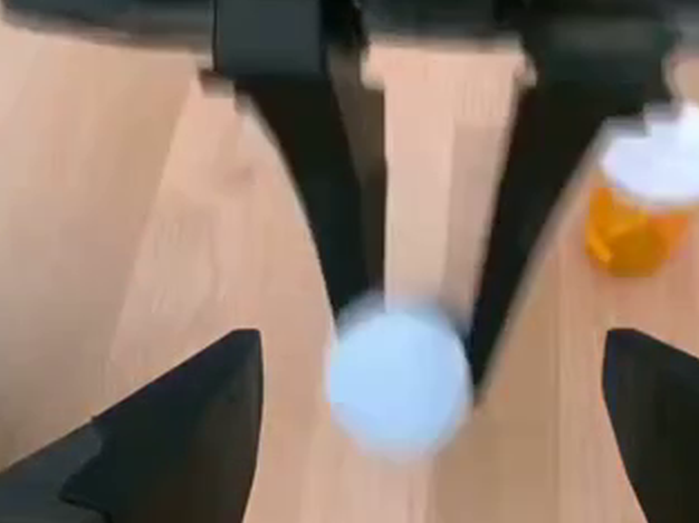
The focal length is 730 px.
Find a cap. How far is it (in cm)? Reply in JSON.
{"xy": [400, 378], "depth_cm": 13.1}
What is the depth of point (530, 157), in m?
0.14
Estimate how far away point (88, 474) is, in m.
0.06
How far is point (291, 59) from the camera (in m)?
0.14
